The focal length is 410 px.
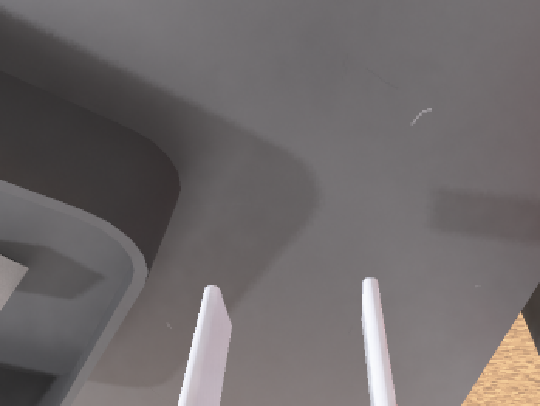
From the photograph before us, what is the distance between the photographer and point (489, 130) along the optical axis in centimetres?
12.6

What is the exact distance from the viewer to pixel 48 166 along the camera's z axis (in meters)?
0.119

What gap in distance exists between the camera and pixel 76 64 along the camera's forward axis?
0.127 metres

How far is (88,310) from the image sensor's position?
0.215 m

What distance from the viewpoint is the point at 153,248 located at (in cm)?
13.5

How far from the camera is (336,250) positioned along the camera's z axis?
0.174 meters

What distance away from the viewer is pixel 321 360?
24.1 cm
